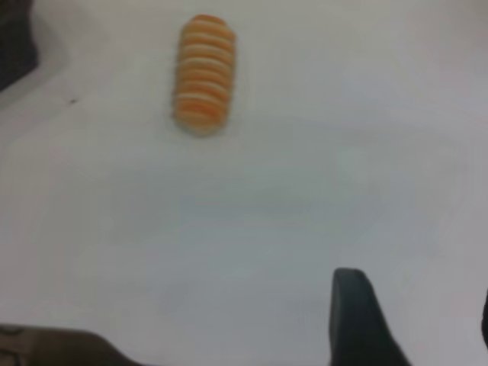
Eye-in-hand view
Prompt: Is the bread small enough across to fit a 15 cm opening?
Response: Yes.

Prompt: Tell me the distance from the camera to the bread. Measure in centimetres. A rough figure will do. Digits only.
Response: 48

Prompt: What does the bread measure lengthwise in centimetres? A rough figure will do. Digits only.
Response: 14

